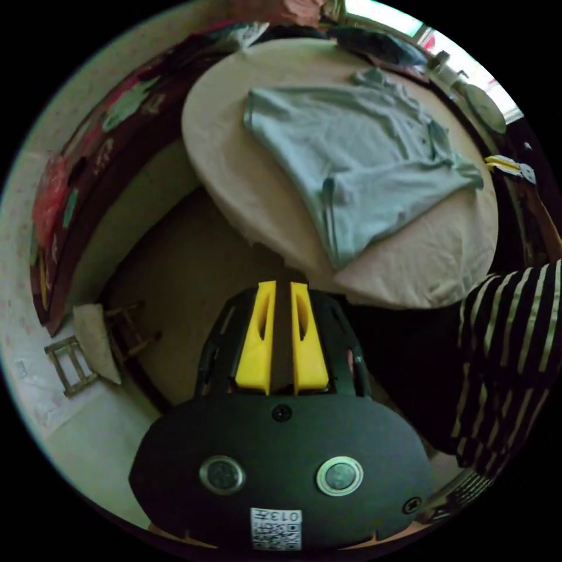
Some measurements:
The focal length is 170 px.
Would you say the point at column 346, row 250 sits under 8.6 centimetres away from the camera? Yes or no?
no
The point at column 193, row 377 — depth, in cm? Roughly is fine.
98
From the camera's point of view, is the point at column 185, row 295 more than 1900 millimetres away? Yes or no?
no
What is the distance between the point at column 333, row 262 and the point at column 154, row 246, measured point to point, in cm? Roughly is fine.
119
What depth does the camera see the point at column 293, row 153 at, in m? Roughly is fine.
0.18
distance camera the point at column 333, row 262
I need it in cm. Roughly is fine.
19
